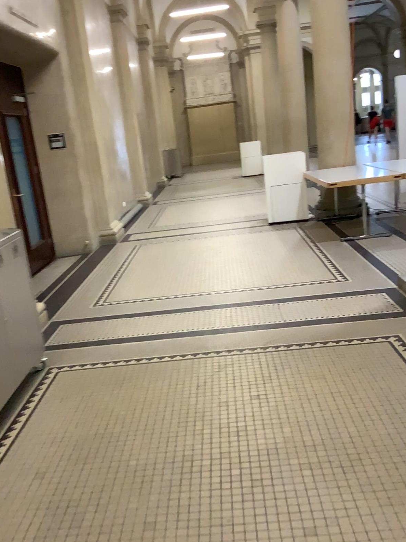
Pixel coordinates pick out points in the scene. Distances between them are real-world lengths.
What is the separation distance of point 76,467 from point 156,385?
33.9 inches

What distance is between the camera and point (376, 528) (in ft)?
6.73

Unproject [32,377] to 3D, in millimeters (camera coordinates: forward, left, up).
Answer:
(3689, 1150, -721)

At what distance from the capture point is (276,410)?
2.94 m

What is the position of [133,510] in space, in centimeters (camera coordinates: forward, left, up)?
(229, 29, -100)

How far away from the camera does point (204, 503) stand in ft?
7.52

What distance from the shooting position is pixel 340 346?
12.0 ft

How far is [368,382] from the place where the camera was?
311 cm

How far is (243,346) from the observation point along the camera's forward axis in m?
3.82

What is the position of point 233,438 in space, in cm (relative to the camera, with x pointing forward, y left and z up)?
(273, -15, -83)

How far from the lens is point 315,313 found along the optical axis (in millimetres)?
4290

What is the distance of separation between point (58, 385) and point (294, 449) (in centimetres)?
167

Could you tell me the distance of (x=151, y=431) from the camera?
288 centimetres

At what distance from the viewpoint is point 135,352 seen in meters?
3.95

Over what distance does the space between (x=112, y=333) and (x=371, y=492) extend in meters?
2.56
